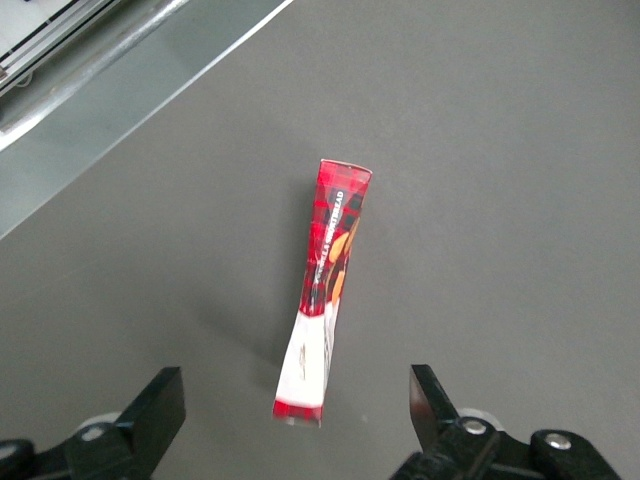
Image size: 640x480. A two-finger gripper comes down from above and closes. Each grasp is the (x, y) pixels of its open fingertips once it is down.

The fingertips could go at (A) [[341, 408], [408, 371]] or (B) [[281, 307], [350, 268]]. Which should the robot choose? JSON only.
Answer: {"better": "B", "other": "misses"}

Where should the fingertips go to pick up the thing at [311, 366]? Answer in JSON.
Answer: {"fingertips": [[290, 284], [338, 293]]}

